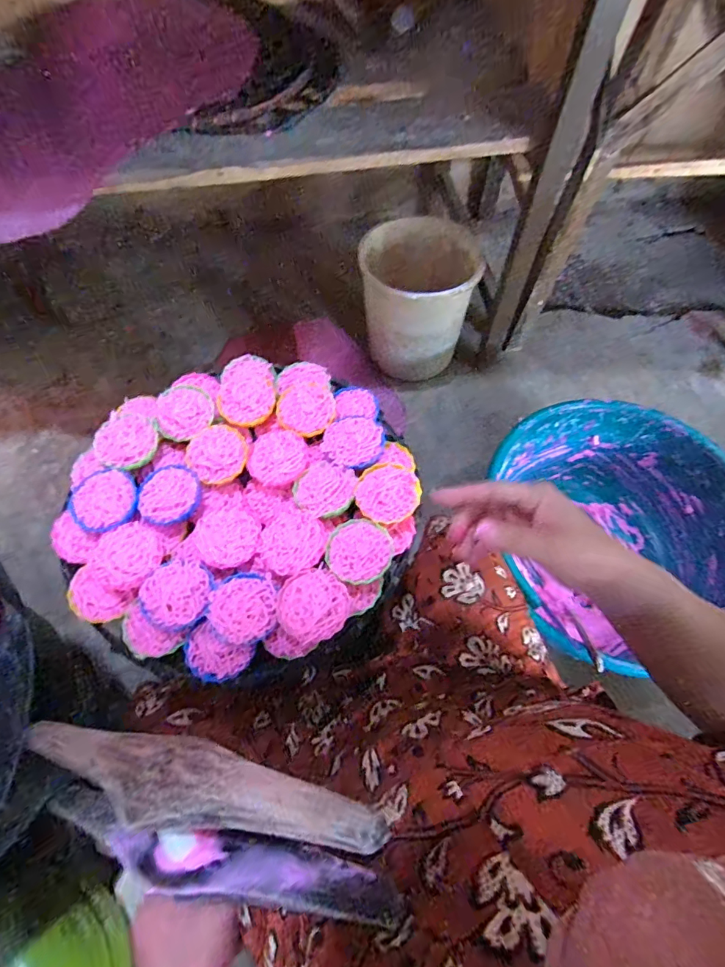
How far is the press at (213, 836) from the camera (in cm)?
29.5
